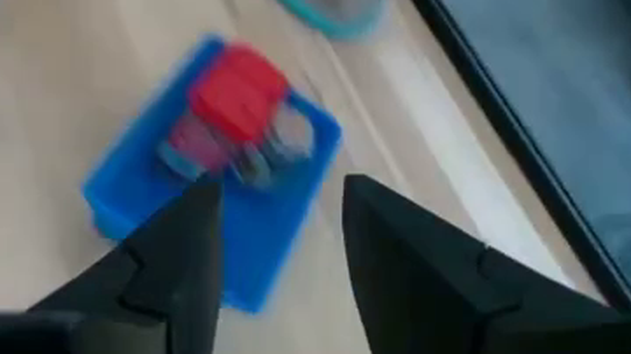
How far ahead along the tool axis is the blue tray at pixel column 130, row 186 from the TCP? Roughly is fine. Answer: 23 centimetres
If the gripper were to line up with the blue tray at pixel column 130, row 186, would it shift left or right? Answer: Left
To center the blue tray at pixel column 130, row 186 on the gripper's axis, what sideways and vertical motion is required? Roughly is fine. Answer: Left: 8 centimetres, down: 12 centimetres
